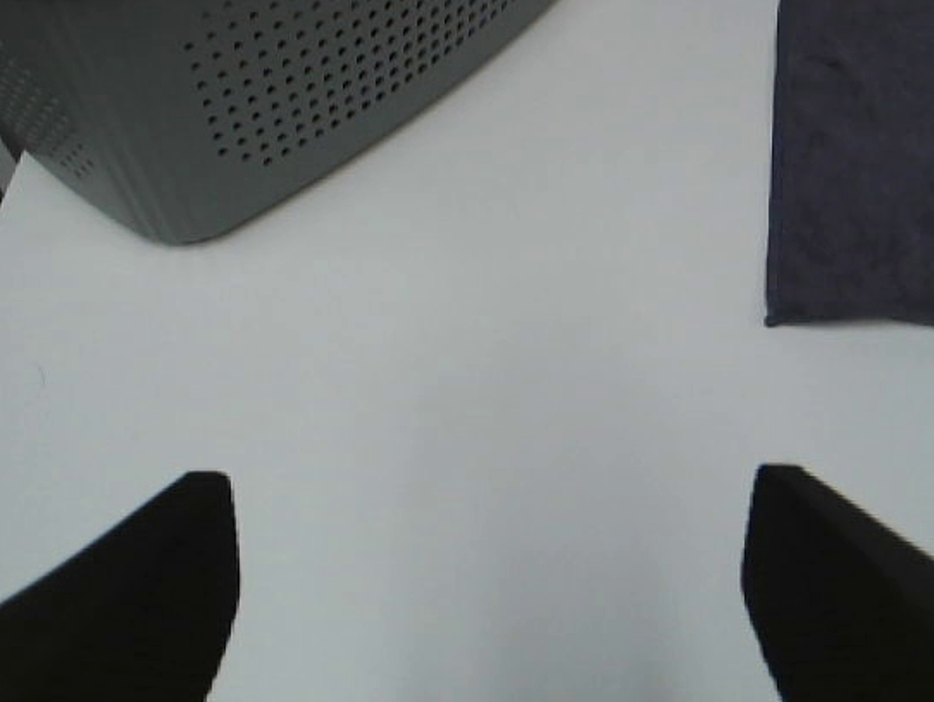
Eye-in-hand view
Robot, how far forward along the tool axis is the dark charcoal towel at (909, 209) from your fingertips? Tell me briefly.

About 354 mm, forward only.

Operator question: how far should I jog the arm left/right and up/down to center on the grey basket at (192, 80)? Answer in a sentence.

Move the gripper 122 mm left and 33 mm up.

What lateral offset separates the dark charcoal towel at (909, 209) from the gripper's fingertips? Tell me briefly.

236 mm right, more or less.

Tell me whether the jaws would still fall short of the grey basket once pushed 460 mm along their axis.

No

